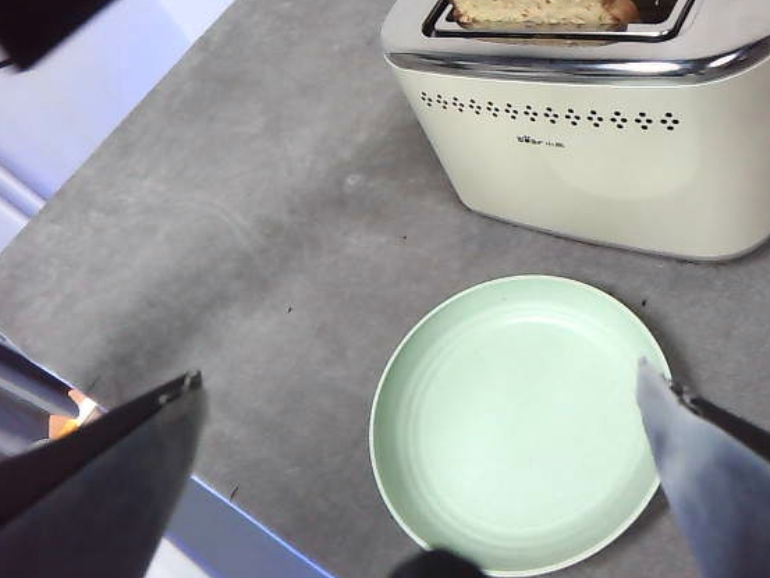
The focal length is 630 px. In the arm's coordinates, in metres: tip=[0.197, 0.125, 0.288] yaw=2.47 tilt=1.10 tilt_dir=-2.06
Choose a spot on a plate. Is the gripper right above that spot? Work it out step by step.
Plate: pixel (515, 424)
Where the gripper would land: below the image
Gap right in the image ≈ -0.033 m
Gap up in the image ≈ 0.125 m
Image right, in the arm's axes = (cos(yaw), sin(yaw)) = (cos(2.47), sin(2.47)) = (-0.783, 0.622)
Image up, in the arm's axes = (-sin(yaw), cos(yaw)) = (-0.622, -0.783)
Move = gap right × image right + gap up × image up = -0.033 × (-0.783, 0.622) + 0.125 × (-0.622, -0.783) = (-0.052, -0.118) m
New position = tip + move = (0.197, 0.125) + (-0.052, -0.118) = (0.145, 0.007) m
Distance to move = √((-0.052)² + (-0.118)²) = 0.129 m
Lined up (within 0.02 m)? 0.129 ≥ 0.02, so no
